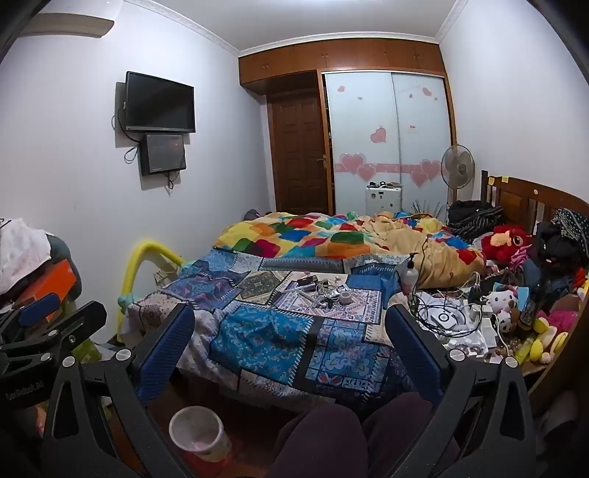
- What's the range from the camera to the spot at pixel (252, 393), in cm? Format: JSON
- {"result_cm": 52.5}
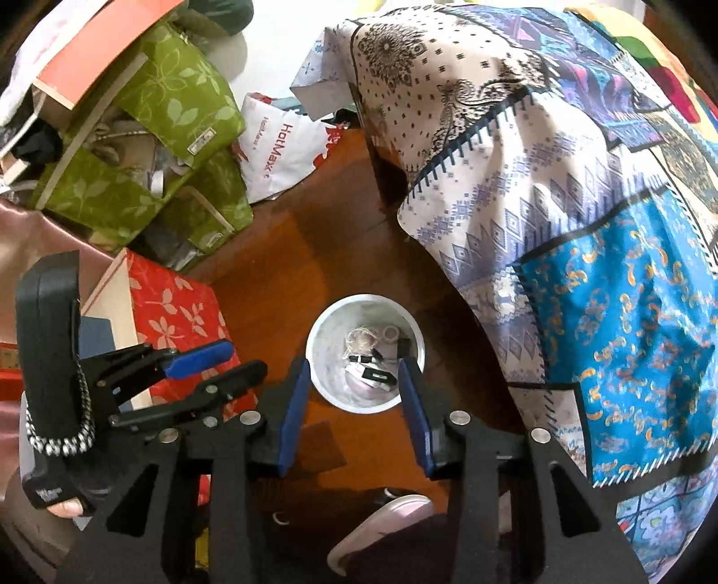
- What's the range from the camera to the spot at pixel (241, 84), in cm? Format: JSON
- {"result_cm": 65.5}
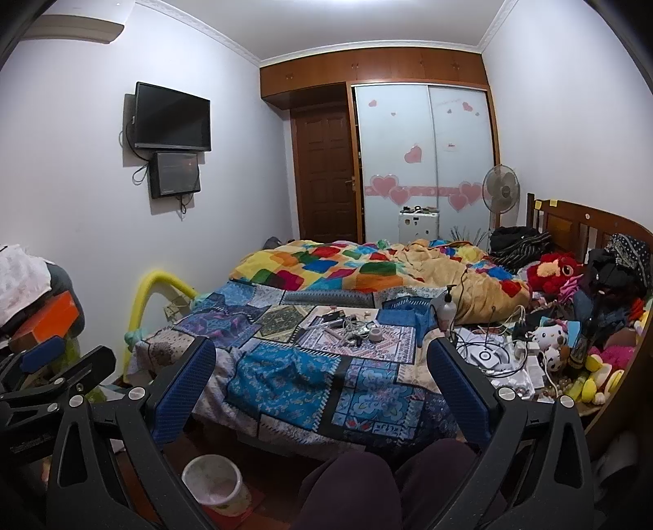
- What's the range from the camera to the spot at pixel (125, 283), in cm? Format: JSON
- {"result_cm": 108.2}
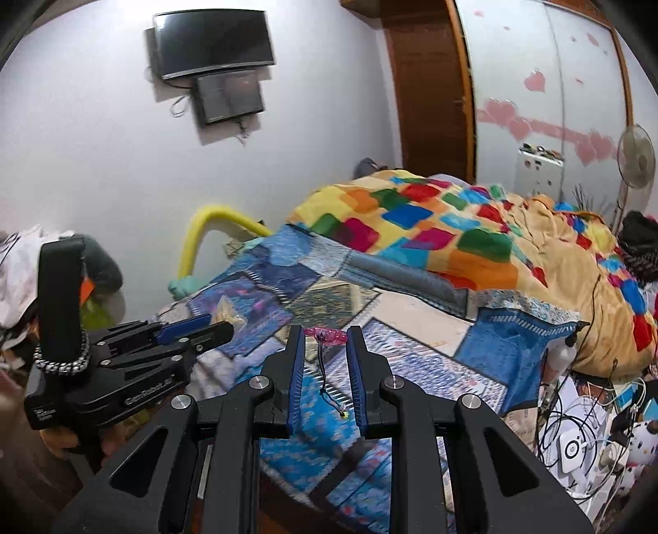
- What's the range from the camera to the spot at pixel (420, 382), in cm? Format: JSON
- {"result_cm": 38.3}
